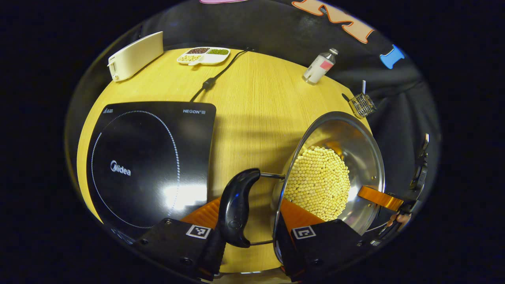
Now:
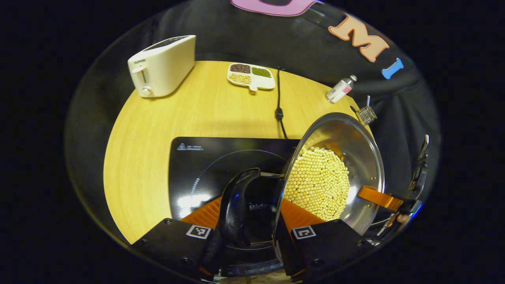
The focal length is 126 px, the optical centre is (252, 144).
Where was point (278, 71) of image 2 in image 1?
[243, 51]
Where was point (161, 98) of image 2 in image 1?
[125, 81]
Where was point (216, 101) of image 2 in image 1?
[156, 80]
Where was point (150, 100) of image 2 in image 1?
[118, 83]
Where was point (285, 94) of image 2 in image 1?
[234, 69]
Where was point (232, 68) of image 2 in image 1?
[189, 52]
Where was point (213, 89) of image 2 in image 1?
[161, 70]
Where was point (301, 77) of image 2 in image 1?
[275, 58]
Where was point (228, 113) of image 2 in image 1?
[158, 87]
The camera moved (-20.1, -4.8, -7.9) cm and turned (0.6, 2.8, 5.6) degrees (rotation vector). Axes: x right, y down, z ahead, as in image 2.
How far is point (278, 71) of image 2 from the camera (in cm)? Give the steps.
In image 1: (243, 51)
Lens distortion: too large to triangulate
Estimated depth ~ 45.4 cm
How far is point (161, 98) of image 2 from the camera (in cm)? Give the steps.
In image 1: (125, 81)
Lens distortion: too large to triangulate
Estimated depth ~ 25.2 cm
